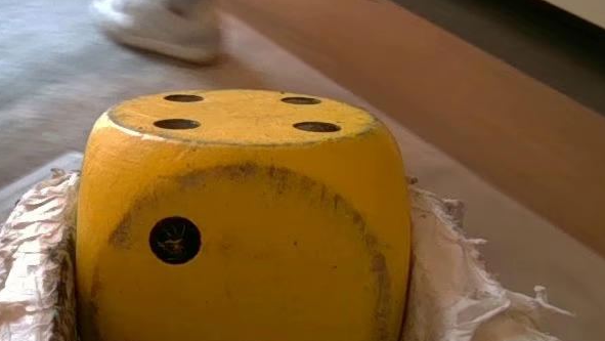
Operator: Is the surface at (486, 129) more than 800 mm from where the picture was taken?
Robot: yes
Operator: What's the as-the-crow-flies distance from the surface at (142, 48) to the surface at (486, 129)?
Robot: 630 mm
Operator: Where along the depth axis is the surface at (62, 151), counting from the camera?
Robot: 1012 mm
